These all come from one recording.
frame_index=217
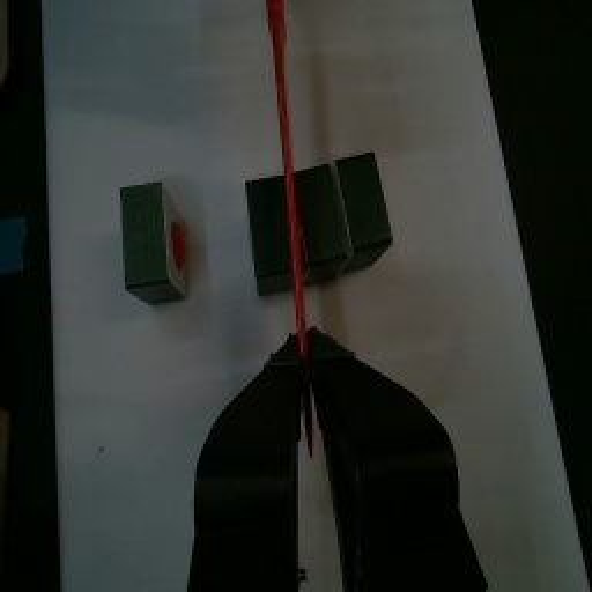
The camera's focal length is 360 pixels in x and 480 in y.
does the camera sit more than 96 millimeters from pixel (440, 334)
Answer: yes
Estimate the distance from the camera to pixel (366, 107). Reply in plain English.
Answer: Measured from the camera, pixel (366, 107) is 214 millimeters away.
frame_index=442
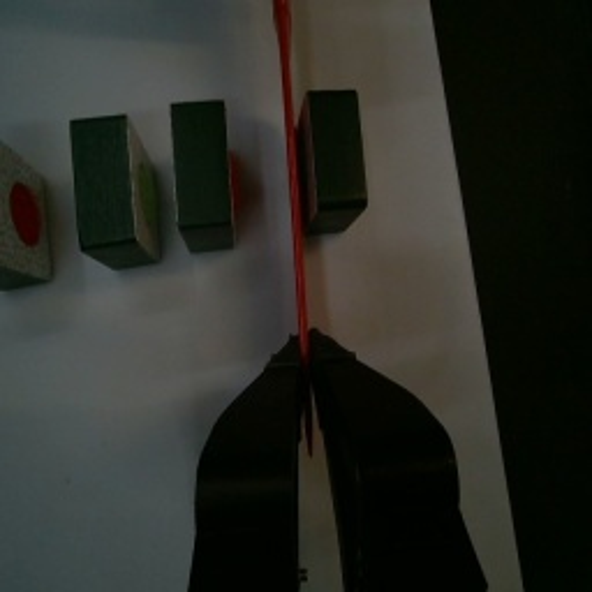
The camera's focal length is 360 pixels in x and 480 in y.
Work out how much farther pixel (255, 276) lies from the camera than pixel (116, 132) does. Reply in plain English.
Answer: Along the optical axis, pixel (255, 276) is offset behind pixel (116, 132) by 42 millimeters.
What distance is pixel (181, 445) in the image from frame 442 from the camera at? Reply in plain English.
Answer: Pixel (181, 445) in the image from frame 442 is at a depth of 147 millimeters.
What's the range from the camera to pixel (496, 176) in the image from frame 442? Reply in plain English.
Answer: From where the picture was taken, pixel (496, 176) in the image from frame 442 is about 172 millimeters away.
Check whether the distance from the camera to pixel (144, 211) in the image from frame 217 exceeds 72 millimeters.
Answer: yes
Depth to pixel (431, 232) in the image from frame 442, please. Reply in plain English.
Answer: Pixel (431, 232) in the image from frame 442 appears at a camera distance of 168 millimeters.
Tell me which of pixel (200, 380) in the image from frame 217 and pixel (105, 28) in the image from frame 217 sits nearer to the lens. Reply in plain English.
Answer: Between pixel (200, 380) in the image from frame 217 and pixel (105, 28) in the image from frame 217, the lens is nearest to pixel (200, 380) in the image from frame 217.
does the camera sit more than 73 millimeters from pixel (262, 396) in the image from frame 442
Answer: yes
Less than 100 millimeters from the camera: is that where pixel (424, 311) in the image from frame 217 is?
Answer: no
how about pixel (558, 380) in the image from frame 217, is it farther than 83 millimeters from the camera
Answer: yes
